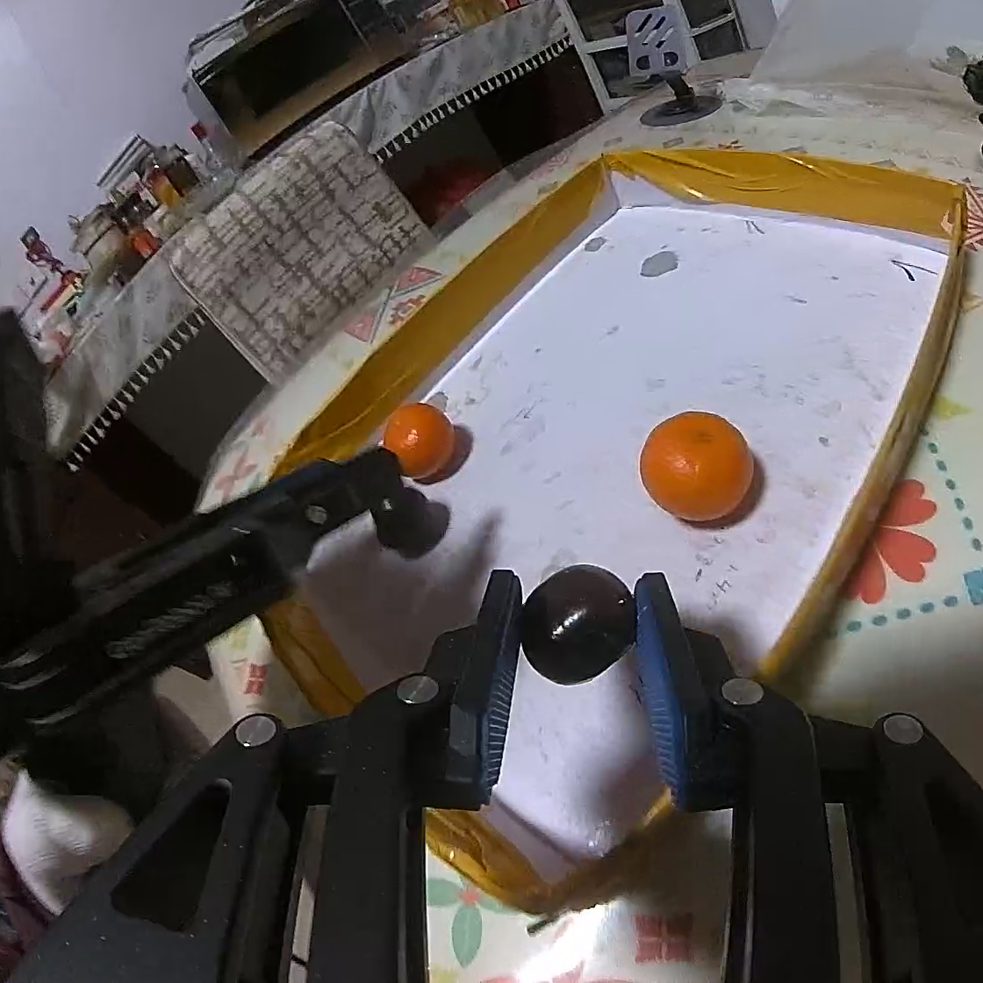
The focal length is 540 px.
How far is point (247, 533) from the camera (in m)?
0.103
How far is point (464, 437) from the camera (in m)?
0.252
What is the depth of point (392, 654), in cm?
19.2
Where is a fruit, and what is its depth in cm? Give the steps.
Position in the image: (577, 620)
Edges: (546, 580), (608, 666)
Span in pixels = √((608 - 546)² + (666 - 580)²) = 106 px
Actual span ≈ 2.4 cm
Depth = focal length × actual span / span in pixels = 540 × 2.4 / 106 = 12.2 cm
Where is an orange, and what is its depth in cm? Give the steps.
Position in the image: (694, 462)
Edges: (648, 436), (746, 495)
Span in pixels = √((746 - 648)² + (495 - 436)²) = 114 px
Actual span ≈ 3.6 cm
Depth = focal length × actual span / span in pixels = 540 × 3.6 / 114 = 17.1 cm
